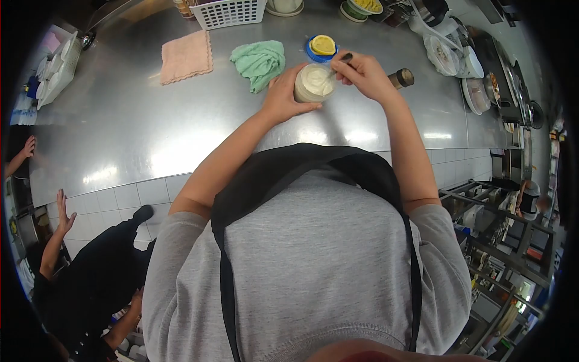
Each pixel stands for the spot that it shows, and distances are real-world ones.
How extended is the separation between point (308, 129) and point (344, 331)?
370mm

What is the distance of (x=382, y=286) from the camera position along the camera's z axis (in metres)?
0.128

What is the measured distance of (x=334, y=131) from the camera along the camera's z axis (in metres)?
0.406

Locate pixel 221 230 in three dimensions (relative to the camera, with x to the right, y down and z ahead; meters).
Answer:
(-0.058, 0.039, 0.147)

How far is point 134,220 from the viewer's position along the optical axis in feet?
3.609

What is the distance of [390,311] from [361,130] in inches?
15.18

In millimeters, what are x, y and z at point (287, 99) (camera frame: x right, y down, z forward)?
(-3, -156, 319)

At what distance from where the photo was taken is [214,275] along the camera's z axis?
12.8 centimetres

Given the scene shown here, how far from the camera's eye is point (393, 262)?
0.450ft

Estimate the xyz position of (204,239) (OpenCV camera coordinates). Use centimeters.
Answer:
(-7.4, 4.9, 14.5)

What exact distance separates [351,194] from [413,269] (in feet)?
0.337

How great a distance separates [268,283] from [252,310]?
0.027 m

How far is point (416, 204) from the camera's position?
25.2cm

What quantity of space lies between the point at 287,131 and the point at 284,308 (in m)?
0.337

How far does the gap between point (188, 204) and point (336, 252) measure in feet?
0.672

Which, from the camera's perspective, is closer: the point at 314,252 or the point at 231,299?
the point at 231,299

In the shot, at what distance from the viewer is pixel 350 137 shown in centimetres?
40.7

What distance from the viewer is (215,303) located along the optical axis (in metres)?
0.115

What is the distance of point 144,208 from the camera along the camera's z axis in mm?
1114
